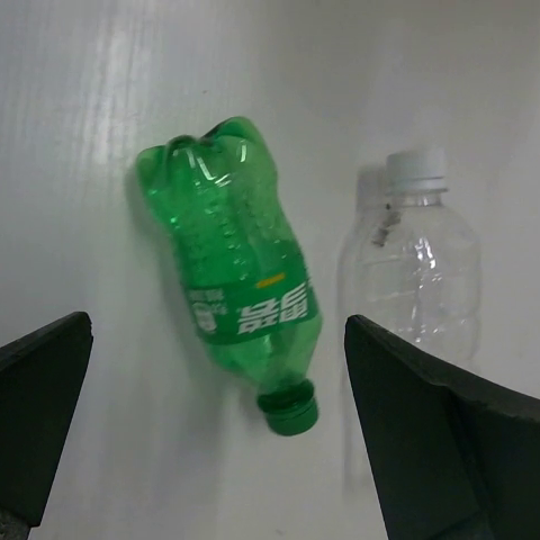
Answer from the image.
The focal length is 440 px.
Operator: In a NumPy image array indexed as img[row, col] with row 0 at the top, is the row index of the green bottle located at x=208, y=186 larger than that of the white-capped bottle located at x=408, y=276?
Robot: no
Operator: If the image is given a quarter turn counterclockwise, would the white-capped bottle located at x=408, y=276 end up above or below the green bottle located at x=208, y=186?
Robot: above
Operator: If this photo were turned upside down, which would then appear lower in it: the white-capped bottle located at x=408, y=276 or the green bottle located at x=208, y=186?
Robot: the green bottle
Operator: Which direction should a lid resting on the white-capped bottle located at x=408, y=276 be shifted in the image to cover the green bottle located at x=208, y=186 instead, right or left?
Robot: left
